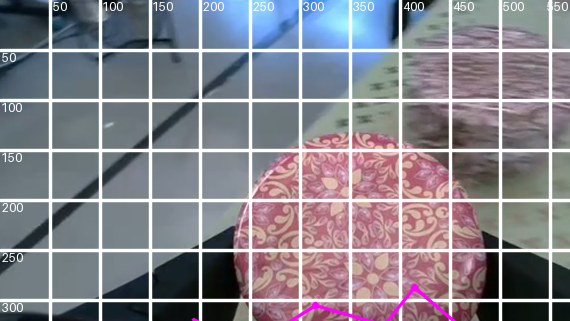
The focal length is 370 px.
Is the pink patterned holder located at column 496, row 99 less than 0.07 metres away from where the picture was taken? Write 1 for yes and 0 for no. 0
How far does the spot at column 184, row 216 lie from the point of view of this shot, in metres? ~1.33 metres
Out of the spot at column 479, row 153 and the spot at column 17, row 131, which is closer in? The spot at column 479, row 153
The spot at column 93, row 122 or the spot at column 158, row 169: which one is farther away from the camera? The spot at column 93, row 122
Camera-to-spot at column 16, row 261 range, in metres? ~1.34 metres
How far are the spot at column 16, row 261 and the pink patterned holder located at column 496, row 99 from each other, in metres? ~1.62 metres
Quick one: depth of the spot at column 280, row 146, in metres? ~1.47 metres
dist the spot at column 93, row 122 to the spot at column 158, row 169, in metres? ~0.52 metres
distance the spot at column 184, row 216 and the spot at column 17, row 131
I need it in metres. ~1.09 metres
